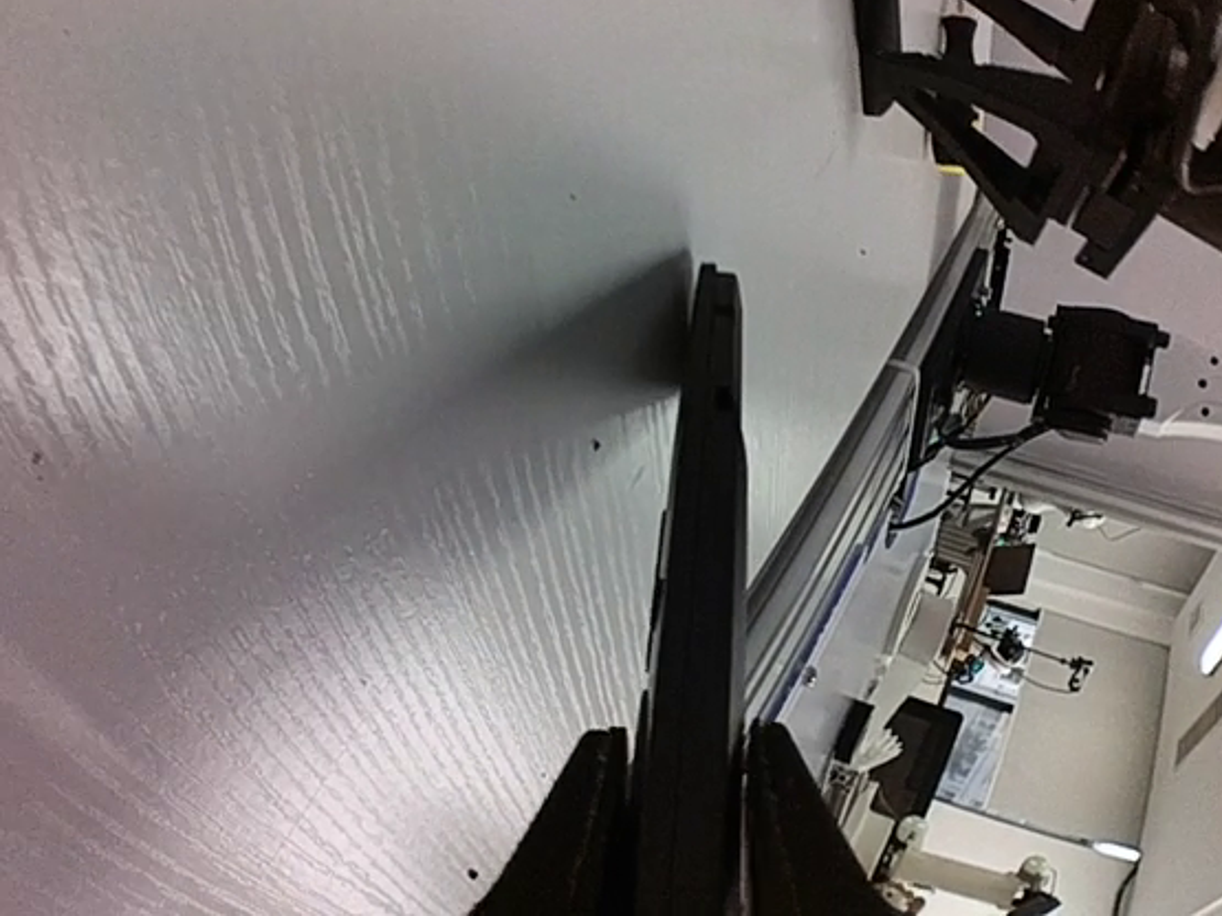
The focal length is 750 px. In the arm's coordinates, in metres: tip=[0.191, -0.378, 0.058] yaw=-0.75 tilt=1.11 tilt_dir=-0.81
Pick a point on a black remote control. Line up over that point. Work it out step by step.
Black remote control: at (710, 586)
Spot straight below the gripper: (403, 628)
Error right in the picture ≈ 0.014 m
Error up in the picture ≈ 0.022 m
Picture right, in the arm's axes = (cos(yaw), sin(yaw)) = (cos(-0.75), sin(-0.75)) = (0.732, -0.682)
Picture up, in the arm's axes = (-sin(yaw), cos(yaw)) = (0.682, 0.732)
Move = error right * picture right + error up * picture up = 0.014 * (0.732, -0.682) + 0.022 * (0.682, 0.732) = (0.025, 0.007) m
Goal = tip + move = (0.191, -0.378) + (0.025, 0.007) = (0.216, -0.371) m
Distance to move = sqrt(0.025^2 + 0.007^2) = 0.026 m
Lined up before the move (within 0.02 m)? 0.026 >= 0.02, so no
